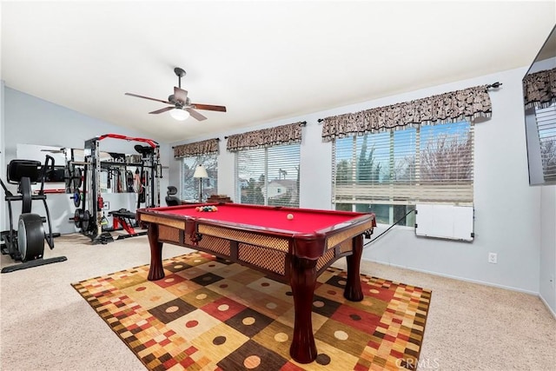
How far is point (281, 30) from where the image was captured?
7.80ft

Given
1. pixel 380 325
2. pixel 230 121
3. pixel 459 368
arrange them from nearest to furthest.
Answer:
pixel 459 368 → pixel 380 325 → pixel 230 121

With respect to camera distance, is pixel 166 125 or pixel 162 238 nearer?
pixel 162 238

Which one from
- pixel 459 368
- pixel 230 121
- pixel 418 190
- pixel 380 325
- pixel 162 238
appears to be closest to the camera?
pixel 459 368

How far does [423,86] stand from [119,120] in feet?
20.3

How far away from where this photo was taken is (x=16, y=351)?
1.53m

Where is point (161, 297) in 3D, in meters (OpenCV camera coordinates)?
(-1.12, 1.08, 2.25)

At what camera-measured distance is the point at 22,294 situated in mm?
2312

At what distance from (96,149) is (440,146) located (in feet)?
18.5

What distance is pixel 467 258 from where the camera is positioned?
9.03ft

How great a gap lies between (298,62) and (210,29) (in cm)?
104

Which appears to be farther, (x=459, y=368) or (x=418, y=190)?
(x=418, y=190)

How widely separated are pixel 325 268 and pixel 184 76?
326cm

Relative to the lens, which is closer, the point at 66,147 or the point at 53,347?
the point at 53,347

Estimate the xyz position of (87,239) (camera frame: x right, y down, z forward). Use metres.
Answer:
(-3.77, 1.07, 4.63)

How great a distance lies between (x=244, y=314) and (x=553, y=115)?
9.57ft

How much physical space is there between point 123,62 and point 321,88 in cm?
277

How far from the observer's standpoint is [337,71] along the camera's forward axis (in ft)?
9.59

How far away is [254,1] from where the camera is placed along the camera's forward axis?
2.08 meters

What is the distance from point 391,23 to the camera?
214cm

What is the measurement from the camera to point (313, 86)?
3303mm

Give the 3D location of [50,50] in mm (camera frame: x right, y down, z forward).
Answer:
(-3040, -1802, 3131)

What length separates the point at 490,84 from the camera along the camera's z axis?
8.62 feet
